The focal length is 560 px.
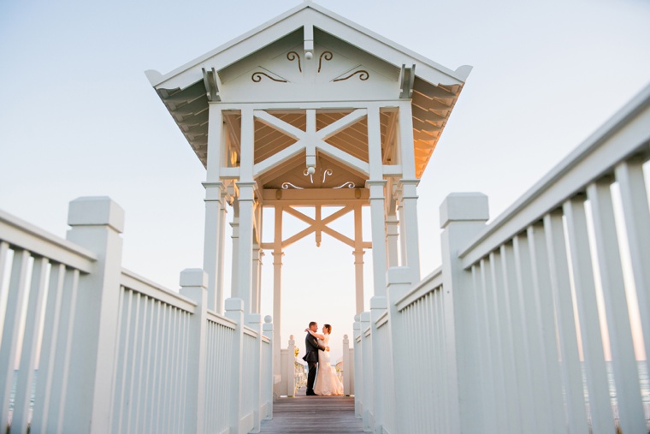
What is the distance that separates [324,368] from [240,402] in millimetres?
5788

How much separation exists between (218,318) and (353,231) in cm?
680

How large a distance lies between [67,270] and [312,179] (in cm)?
888

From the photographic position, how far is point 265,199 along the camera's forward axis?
10.8m

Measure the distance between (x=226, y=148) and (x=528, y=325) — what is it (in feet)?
22.9

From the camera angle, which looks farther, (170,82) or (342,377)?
(342,377)

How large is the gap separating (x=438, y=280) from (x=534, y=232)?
0.87m

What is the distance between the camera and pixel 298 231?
35.6ft

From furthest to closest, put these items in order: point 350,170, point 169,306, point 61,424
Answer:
point 350,170 > point 169,306 > point 61,424

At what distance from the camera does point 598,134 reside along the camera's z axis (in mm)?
1045

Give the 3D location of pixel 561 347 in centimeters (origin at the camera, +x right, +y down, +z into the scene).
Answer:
(53, 29, 125)

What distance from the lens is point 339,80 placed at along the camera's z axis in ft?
24.7

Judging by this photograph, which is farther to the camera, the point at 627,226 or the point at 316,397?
the point at 316,397

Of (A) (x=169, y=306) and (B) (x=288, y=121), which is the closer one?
(A) (x=169, y=306)

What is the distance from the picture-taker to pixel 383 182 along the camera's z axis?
7047 mm

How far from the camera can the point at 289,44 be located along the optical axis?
757cm

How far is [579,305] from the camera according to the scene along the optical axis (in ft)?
3.78

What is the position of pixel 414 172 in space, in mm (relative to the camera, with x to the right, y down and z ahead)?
(1140, -567, 7125)

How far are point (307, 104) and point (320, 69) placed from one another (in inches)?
22.0

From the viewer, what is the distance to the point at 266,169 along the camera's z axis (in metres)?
7.20

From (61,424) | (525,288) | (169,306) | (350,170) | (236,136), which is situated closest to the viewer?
(525,288)

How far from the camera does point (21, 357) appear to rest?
1.58m

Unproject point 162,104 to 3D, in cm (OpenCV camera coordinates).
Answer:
(-223, -155, 770)
